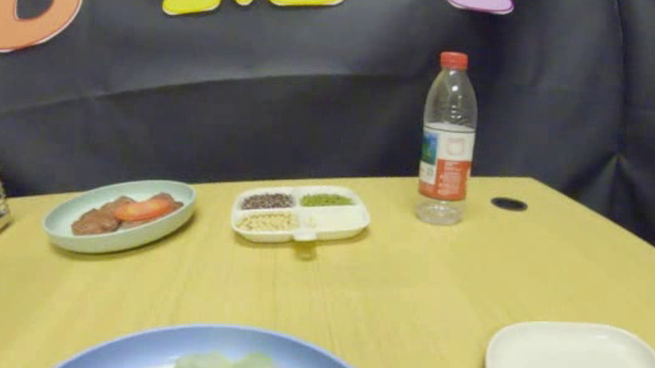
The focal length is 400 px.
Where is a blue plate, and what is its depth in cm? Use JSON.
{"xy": [140, 353], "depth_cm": 22.7}
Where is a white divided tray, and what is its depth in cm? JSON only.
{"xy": [294, 222], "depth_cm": 46.4}
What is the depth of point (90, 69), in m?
0.631
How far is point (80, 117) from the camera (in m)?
0.665
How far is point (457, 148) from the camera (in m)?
0.431
